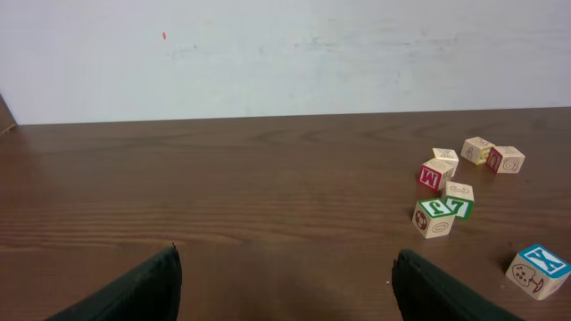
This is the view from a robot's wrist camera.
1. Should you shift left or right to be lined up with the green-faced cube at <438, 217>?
Right
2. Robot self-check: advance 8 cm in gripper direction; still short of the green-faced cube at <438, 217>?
Yes
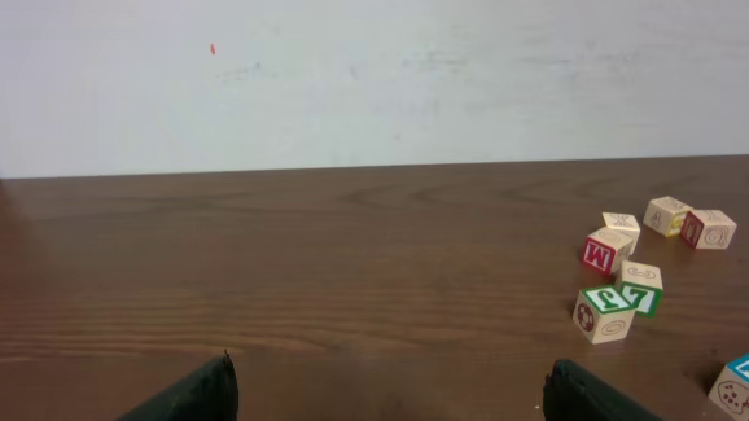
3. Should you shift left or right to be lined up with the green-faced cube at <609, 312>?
Right
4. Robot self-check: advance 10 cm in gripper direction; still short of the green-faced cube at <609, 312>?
Yes
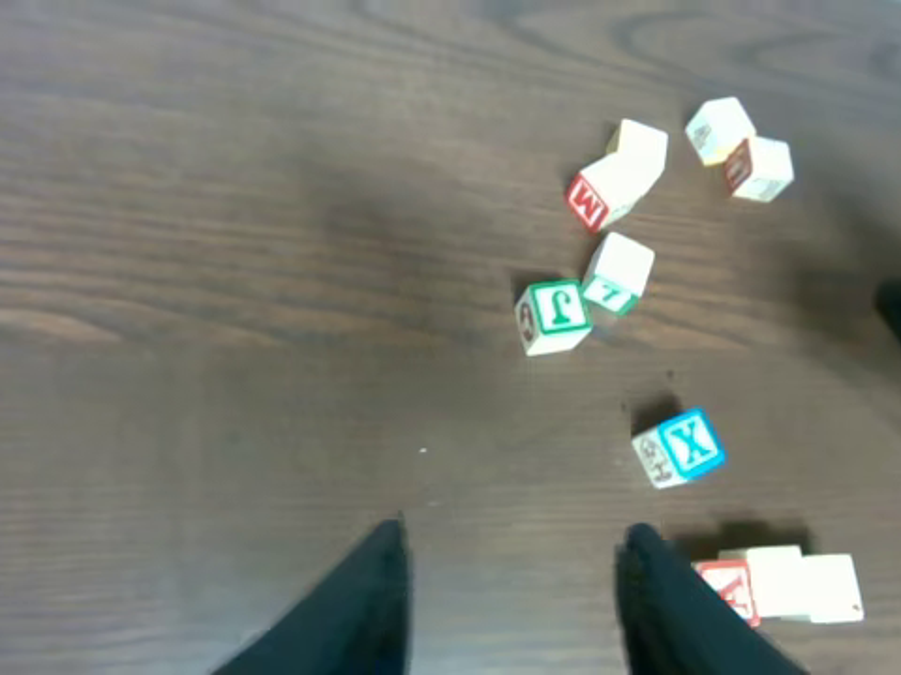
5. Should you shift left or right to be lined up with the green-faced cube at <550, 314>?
Right
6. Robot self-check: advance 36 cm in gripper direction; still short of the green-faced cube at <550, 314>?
No
